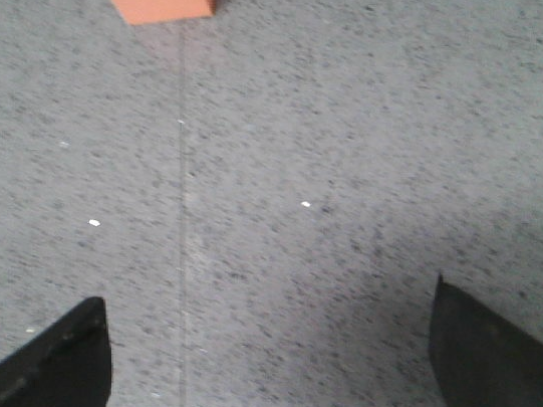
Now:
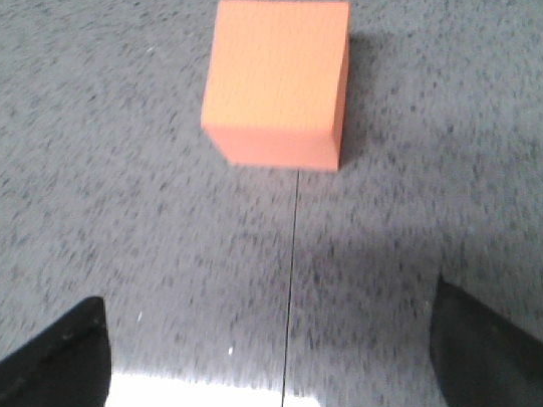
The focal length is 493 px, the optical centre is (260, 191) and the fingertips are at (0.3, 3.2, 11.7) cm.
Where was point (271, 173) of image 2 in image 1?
[160, 25]
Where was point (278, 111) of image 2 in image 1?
out of view
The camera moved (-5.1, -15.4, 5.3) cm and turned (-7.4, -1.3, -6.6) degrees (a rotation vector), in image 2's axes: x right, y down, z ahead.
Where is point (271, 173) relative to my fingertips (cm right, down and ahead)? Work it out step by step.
Match in image 1: (160, 25)
Lens distortion: small
With the camera's turn undone = (160, 25) rotated by (7.4, 1.3, 6.6) degrees = (191, -59)
Disparity in y = -59 - 173 = -232 px
Pixels from centre = -59 - 191 = -250 px
Depth = (focal length * move down - pixels from centre * move ahead) / disparity = (493 * (-15.4) - (-250) * 5.3) / (-232) = (-7592.2 - (-1325)) / (-232) = -6267.2 / (-232) = 27.0 cm
Right of the camera = (x - centre x) * depth / focal length = (271 - 260) * 27.0 / 493 = 0.6 cm
Down from the camera = (y - centre y) * depth / focal length = (173 - 191) * 27.0 / 493 = -1.0 cm
From the fingertips = (right, down, depth) - fingertips = (0.6, -1.0, 27.0) - (0.3, 3.2, 11.7) = (0.3, -4.2, 15.3) cm
Between the fingers? no
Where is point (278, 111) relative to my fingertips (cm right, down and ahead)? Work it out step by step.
Match in image 1: out of view, so can't triangulate
Depth by eye: about 21.5 cm
Right of the camera = (x - centre x) * depth / focal length = (278 - 260) * 21.5 / 493 = 0.8 cm
Down from the camera = (y - centre y) * depth / focal length = (111 - 191) * 21.5 / 493 = -3.5 cm
From the fingertips = (right, down, depth) - fingertips = (0.8, -3.5, 21.5) - (0.3, 3.2, 11.7) = (0.5, -6.7, 9.8) cm
Between the fingers? no
